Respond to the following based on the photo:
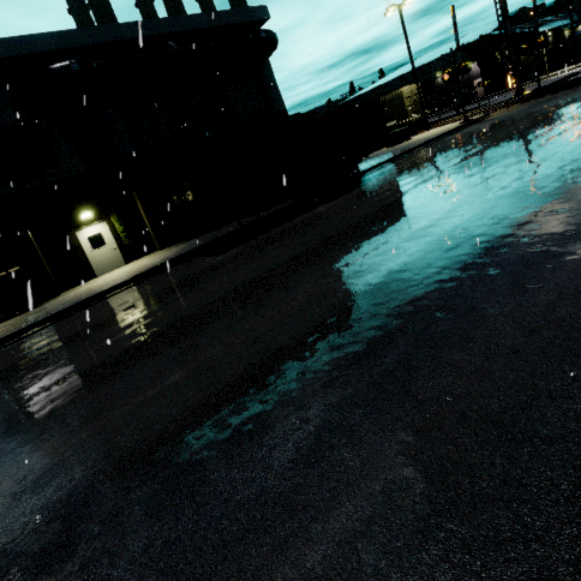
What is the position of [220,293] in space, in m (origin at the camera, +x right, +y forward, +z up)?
(-1.79, 9.54, -0.06)

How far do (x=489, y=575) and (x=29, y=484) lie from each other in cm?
493

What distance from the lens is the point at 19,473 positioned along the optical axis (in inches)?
193

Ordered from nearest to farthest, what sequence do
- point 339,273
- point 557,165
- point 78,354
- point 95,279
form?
point 339,273 < point 78,354 < point 557,165 < point 95,279

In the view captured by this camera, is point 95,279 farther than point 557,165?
Yes

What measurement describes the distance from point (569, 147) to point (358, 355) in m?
10.9

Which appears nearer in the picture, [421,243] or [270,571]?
[270,571]

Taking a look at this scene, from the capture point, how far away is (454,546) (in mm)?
2619

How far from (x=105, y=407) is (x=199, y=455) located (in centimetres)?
256

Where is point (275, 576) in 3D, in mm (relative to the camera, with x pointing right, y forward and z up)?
(-117, 2764, -1953)

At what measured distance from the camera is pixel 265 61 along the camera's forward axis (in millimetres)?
22327

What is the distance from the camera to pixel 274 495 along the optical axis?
339cm

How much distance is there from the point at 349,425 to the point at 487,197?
25.8 ft

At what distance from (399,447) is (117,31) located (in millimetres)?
20948

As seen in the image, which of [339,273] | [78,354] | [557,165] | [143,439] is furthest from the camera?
[557,165]

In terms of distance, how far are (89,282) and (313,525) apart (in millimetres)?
17569

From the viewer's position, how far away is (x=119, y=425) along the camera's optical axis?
523cm

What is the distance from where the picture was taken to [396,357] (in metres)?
4.68

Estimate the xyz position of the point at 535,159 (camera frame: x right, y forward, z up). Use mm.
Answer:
(7060, 11546, 3844)

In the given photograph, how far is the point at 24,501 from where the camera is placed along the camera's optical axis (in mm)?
4358

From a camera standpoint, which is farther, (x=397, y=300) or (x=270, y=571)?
(x=397, y=300)

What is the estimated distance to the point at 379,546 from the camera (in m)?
2.75

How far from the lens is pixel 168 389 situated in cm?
574
